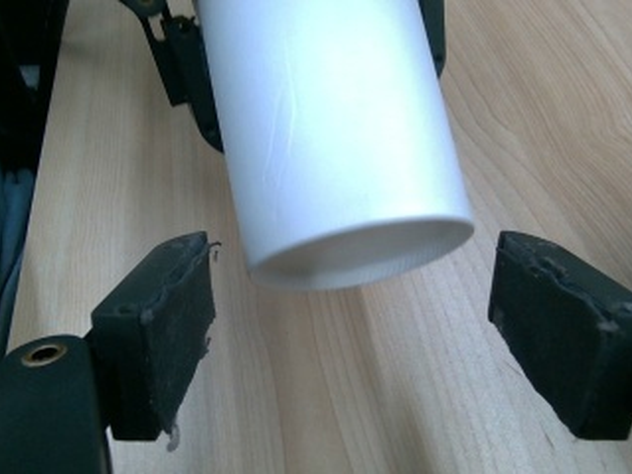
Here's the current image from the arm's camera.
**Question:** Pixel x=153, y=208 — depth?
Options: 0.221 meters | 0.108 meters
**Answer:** 0.221 meters

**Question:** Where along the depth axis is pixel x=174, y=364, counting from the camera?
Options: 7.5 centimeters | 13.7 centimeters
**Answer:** 7.5 centimeters

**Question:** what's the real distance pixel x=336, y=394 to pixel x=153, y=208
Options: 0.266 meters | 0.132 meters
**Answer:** 0.132 meters

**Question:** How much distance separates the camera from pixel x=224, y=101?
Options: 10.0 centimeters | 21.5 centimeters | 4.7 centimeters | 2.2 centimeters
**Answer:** 10.0 centimeters

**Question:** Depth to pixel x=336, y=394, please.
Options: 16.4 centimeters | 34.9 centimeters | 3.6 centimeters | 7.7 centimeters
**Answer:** 16.4 centimeters

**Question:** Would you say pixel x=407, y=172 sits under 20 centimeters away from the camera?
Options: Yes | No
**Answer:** Yes

